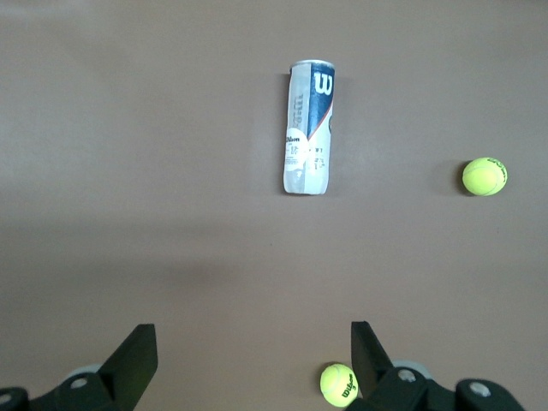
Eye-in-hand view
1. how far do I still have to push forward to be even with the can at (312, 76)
around 382 millimeters
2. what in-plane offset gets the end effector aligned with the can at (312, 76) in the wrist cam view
right by 72 millimeters, up by 221 millimeters
